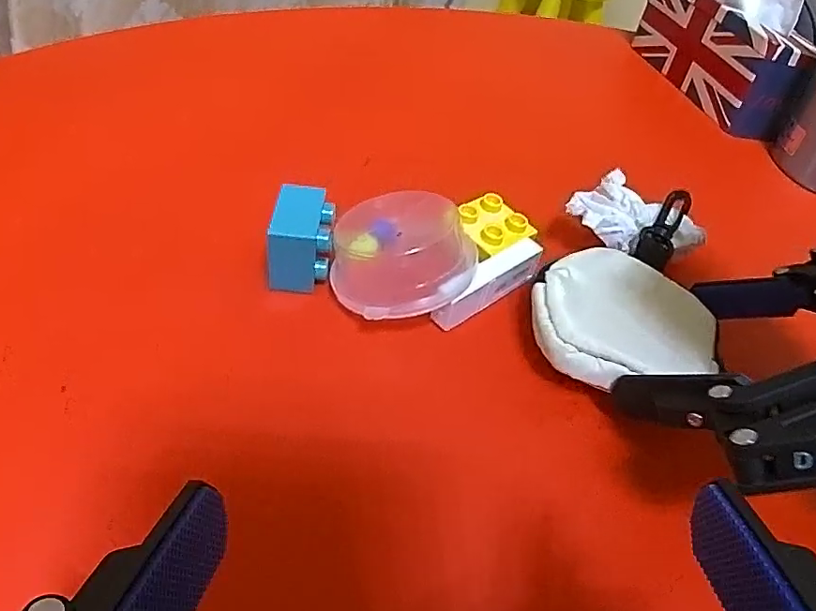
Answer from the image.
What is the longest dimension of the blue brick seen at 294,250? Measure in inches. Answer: 1.7 in
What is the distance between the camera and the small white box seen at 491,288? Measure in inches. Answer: 9.3 in
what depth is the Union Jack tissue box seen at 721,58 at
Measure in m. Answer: 0.414 m
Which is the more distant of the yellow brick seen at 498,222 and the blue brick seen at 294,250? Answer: The yellow brick
